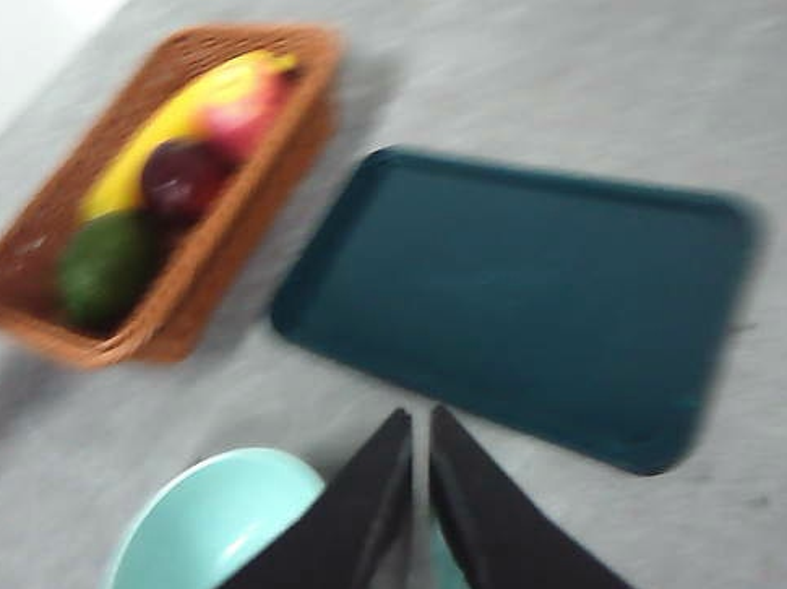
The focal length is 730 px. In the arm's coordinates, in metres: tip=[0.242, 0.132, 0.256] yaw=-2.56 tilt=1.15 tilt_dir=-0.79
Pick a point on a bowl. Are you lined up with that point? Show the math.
Bowl: pixel (202, 534)
Where the gripper would land if it went straight down: below the picture
Gap right in the picture ≈ -0.204 m
Gap up in the picture ≈ 0.085 m
Picture right, in the arm's axes = (cos(yaw), sin(yaw)) = (cos(-2.56), sin(-2.56)) = (-0.836, -0.549)
Picture up, in the arm's axes = (-sin(yaw), cos(yaw)) = (0.549, -0.836)
Move = gap right * picture right + gap up * picture up = -0.204 * (-0.836, -0.549) + 0.085 * (0.549, -0.836) = (0.217, 0.041) m
New position = tip + move = (0.242, 0.132) + (0.217, 0.041) = (0.459, 0.173) m
Length of the move = sqrt(0.217^2 + 0.041^2) = 0.221 m
Lined up (within 0.02 m)? 0.221 >= 0.02, so no
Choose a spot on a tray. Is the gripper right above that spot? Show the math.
Tray: pixel (534, 299)
Where the gripper would land if it went straight down: below the picture
Gap right in the picture ≈ -0.022 m
Gap up in the picture ≈ 0.196 m
Picture right, in the arm's axes = (cos(yaw), sin(yaw)) = (cos(-2.56), sin(-2.56)) = (-0.836, -0.549)
Picture up, in the arm's axes = (-sin(yaw), cos(yaw)) = (0.549, -0.836)
Move = gap right * picture right + gap up * picture up = -0.022 * (-0.836, -0.549) + 0.196 * (0.549, -0.836) = (0.126, -0.152) m
New position = tip + move = (0.242, 0.132) + (0.126, -0.152) = (0.368, -0.020) m
Length of the move = sqrt(0.126^2 + (-0.152)^2) = 0.197 m
Lined up (within 0.02 m)? 0.197 >= 0.02, so no
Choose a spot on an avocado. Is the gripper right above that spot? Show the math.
Avocado: pixel (104, 266)
Where the gripper would land if it went straight down: below the picture
Gap right in the picture ≈ -0.289 m
Gap up in the picture ≈ 0.257 m
Picture right, in the arm's axes = (cos(yaw), sin(yaw)) = (cos(-2.56), sin(-2.56)) = (-0.836, -0.549)
Picture up, in the arm's axes = (-sin(yaw), cos(yaw)) = (0.549, -0.836)
Move = gap right * picture right + gap up * picture up = -0.289 * (-0.836, -0.549) + 0.257 * (0.549, -0.836) = (0.383, -0.056) m
New position = tip + move = (0.242, 0.132) + (0.383, -0.056) = (0.625, 0.076) m
Length of the move = sqrt(0.383^2 + (-0.056)^2) = 0.387 m
Lined up (within 0.02 m)? 0.387 >= 0.02, so no
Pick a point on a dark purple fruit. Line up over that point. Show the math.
Dark purple fruit: pixel (182, 177)
Where the gripper would land if it went straight down: below the picture
Gap right in the picture ≈ -0.239 m
Gap up in the picture ≈ 0.317 m
Picture right, in the arm's axes = (cos(yaw), sin(yaw)) = (cos(-2.56), sin(-2.56)) = (-0.836, -0.549)
Picture up, in the arm's axes = (-sin(yaw), cos(yaw)) = (0.549, -0.836)
Move = gap right * picture right + gap up * picture up = -0.239 * (-0.836, -0.549) + 0.317 * (0.549, -0.836) = (0.374, -0.134) m
New position = tip + move = (0.242, 0.132) + (0.374, -0.134) = (0.616, -0.002) m
Length of the move = sqrt(0.374^2 + (-0.134)^2) = 0.397 m
Lined up before the move (within 0.02 m)? 0.397 >= 0.02, so no
